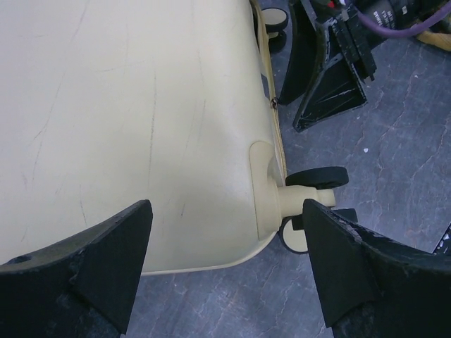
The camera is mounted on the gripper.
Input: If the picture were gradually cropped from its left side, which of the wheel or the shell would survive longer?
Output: the wheel
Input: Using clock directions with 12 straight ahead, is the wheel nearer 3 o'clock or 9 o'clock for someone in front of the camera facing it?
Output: 9 o'clock
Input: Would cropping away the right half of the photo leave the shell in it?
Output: yes
